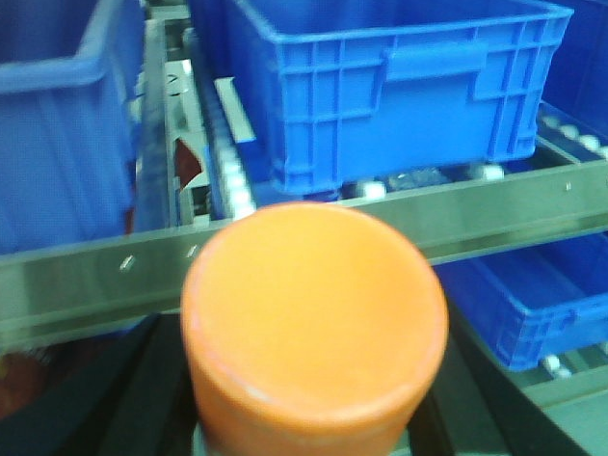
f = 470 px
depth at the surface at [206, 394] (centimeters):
8.1
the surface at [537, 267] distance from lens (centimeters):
110.8
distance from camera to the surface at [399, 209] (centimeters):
53.9
